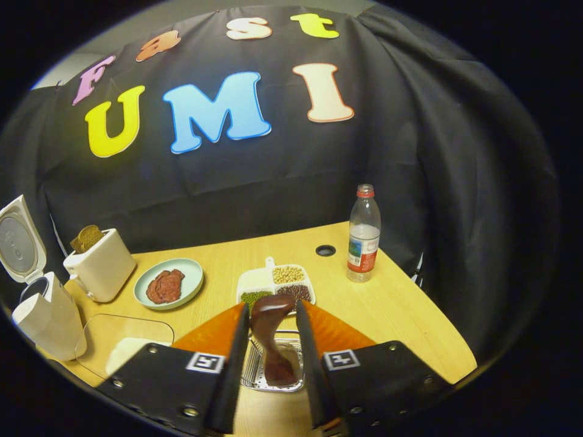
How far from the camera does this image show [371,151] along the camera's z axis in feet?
2.042

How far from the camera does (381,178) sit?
636 millimetres

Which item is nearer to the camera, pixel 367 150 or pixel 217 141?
pixel 217 141

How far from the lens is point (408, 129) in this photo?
1.717 feet

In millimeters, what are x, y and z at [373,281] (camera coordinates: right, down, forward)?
(181, 152, 379)

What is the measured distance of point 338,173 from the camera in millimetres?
649

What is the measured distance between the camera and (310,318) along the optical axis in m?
0.121

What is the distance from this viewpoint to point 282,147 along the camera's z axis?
59.0 cm

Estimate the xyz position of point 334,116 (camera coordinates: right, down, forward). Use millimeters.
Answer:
(159, -396, 573)

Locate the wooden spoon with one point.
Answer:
(268,342)

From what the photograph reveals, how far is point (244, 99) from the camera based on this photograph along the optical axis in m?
0.512

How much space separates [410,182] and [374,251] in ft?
1.349

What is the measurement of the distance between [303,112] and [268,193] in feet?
1.111

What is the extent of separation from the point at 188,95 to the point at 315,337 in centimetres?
76.0

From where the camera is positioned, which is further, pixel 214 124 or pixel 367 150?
pixel 367 150

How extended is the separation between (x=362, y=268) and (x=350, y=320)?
0.121 m

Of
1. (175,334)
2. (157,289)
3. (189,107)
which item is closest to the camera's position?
(175,334)

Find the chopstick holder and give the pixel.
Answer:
(253, 367)

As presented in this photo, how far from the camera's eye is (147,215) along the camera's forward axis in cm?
58.7
